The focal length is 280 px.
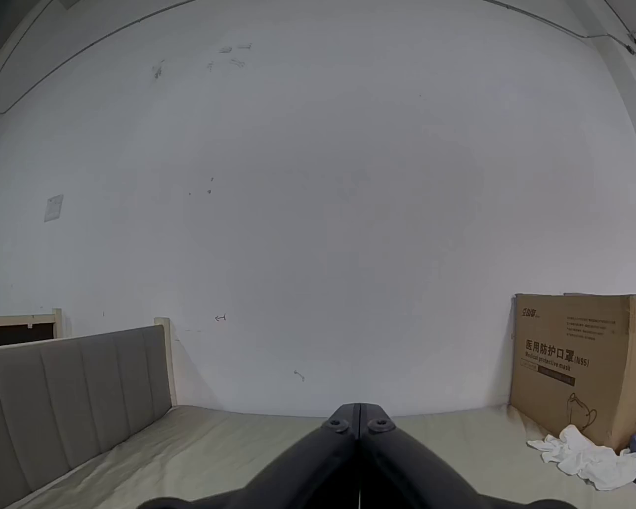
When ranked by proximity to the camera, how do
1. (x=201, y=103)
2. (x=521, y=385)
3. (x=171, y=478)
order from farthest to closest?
1. (x=201, y=103)
2. (x=521, y=385)
3. (x=171, y=478)

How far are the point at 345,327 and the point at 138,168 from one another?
1.312 meters

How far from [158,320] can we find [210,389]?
37.3 centimetres

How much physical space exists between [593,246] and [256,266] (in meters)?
1.668

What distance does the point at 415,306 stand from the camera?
3.389 feet

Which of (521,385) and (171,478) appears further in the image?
(521,385)

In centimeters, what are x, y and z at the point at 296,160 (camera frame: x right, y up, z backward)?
(-9.8, 40.4, -117.0)

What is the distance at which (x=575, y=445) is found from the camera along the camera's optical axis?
16.30 inches

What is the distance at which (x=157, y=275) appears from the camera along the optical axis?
3.814ft

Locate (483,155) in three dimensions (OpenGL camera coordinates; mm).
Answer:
(740, 478, -1094)

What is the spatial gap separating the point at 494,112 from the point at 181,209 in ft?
5.201

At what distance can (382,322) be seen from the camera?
40.84 inches

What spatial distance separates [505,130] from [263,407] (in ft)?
5.633

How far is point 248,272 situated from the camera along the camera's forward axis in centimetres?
112.0

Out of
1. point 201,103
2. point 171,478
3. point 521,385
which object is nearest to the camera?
point 171,478

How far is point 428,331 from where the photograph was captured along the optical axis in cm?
101.3

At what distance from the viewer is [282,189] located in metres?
1.156

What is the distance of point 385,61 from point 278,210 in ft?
3.146

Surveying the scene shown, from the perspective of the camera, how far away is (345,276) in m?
1.078

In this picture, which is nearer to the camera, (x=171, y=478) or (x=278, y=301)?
(x=171, y=478)

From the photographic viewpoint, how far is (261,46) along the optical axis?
1.313 meters

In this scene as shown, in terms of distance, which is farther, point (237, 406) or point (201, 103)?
point (201, 103)

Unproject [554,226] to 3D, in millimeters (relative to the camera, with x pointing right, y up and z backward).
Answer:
(1109, 170, -1010)
